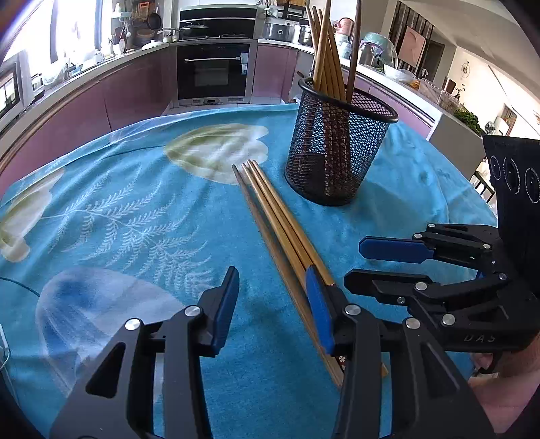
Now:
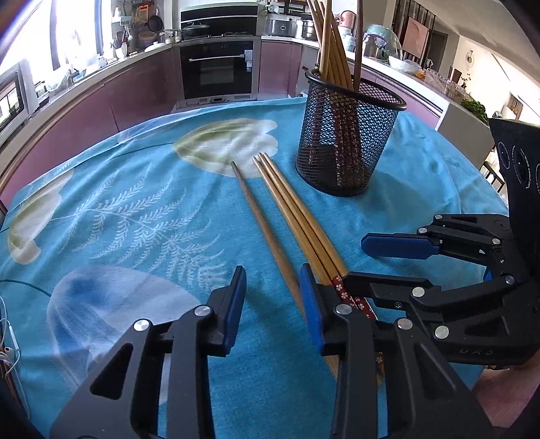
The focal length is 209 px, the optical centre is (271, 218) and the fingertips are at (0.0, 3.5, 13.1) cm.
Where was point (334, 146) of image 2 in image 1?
[324, 156]
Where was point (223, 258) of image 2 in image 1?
[210, 265]
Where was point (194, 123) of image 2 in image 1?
[186, 126]
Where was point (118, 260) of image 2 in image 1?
[107, 263]
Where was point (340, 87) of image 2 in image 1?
[332, 99]
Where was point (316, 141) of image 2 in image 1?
[306, 151]
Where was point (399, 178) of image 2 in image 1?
[388, 188]
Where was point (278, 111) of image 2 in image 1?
[271, 117]
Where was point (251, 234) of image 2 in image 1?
[238, 242]
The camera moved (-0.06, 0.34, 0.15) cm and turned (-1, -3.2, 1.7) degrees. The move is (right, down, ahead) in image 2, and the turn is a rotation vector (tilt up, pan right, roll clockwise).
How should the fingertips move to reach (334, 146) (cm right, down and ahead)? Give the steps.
Same point in image 1: (324, 156)
Lens distortion: small
With the camera's turn undone = (324, 156) rotated by (1, 3.2, -1.7) degrees = (335, 149)
Shift in y = 149 − 146 = 3 px, too small to triangulate
Depth by eye ≈ 15.6 cm
Right of the camera ≈ 5.1 cm
Down from the camera ≈ -5.9 cm
From the fingertips = (right, down, depth) − fingertips = (5.1, -5.9, 15.6) − (0.0, 3.5, 13.1) = (5.1, -9.4, 2.5) cm
If I closed now, would that point be between the fingertips? no
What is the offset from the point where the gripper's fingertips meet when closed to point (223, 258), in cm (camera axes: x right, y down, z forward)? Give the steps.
Same point in image 1: (210, 265)
Lens distortion: small
With the camera's turn undone = (210, 265) rotated by (1, 3.2, -1.7) degrees = (224, 262)
Shift in y = 262 − 258 = 4 px, too small to triangulate
Depth by eye ≈ 14.0 cm
Right of the camera ≈ -3.4 cm
Down from the camera ≈ 2.8 cm
From the fingertips = (right, down, depth) − fingertips = (-3.4, 2.8, 14.0) − (0.0, 3.5, 13.1) = (-3.4, -0.7, 0.9) cm
If I closed now, would that point be between the fingertips? maybe
